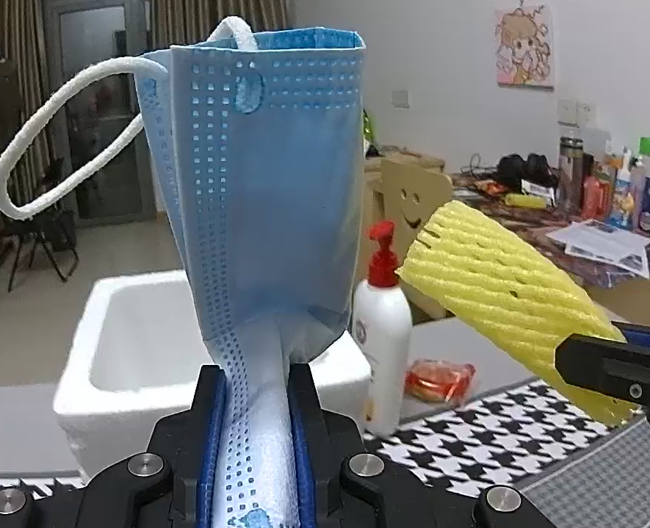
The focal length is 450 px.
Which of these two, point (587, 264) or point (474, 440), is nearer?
point (474, 440)

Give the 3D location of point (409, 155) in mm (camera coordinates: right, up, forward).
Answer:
(427, 531, 2175)

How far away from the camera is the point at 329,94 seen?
7.2 centimetres

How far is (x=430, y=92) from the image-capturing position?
2.018 meters

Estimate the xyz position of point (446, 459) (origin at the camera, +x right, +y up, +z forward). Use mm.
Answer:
(115, -175, 374)

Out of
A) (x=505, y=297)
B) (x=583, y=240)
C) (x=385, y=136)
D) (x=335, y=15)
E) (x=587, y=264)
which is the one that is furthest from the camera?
(x=335, y=15)

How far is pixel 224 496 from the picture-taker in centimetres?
7.6

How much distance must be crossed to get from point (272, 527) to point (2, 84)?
3.557 metres

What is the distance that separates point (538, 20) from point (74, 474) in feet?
5.681

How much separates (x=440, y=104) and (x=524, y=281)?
6.582 feet

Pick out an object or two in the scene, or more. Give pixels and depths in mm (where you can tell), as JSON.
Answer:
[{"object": "yellow net", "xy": [500, 294]}, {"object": "folded blue face mask", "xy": [272, 191], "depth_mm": 81}]

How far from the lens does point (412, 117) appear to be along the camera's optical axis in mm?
2210

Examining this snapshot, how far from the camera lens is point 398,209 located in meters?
1.349

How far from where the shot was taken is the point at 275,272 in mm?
99

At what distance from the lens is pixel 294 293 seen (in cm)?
10.6

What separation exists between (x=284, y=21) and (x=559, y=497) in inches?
152.85

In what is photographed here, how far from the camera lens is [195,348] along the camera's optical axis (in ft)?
1.202
